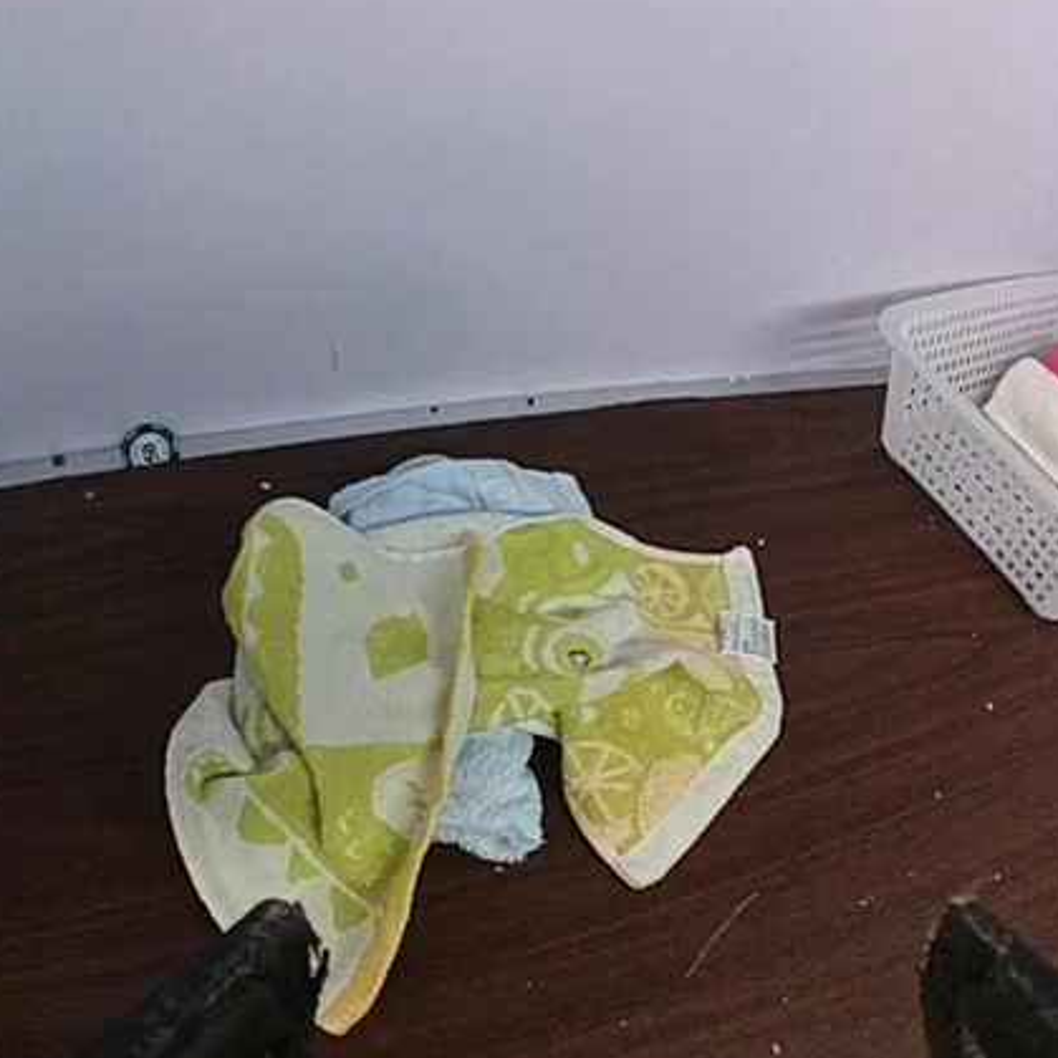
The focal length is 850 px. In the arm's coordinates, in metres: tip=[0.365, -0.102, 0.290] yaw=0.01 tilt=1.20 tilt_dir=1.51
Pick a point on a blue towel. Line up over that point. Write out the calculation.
Blue towel: pixel (496, 801)
Spot straight below the gripper: below the picture
Gap right in the picture ≈ -0.012 m
Gap up in the picture ≈ 0.134 m
Picture right, in the arm's axes = (cos(yaw), sin(yaw)) = (cos(0.01), sin(0.01)) = (1.000, 0.010)
Picture up, in the arm's axes = (-sin(yaw), cos(yaw)) = (-0.010, 1.000)
Move = gap right × picture right + gap up × picture up = -0.012 × (1.000, 0.010) + 0.134 × (-0.010, 1.000) = (-0.013, 0.134) m
New position = tip + move = (0.365, -0.102) + (-0.013, 0.134) = (0.352, 0.032) m
Distance to move = √((-0.013)² + 0.134²) = 0.135 m
Lined up before the move (within 0.02 m)? 0.135 ≥ 0.02, so no
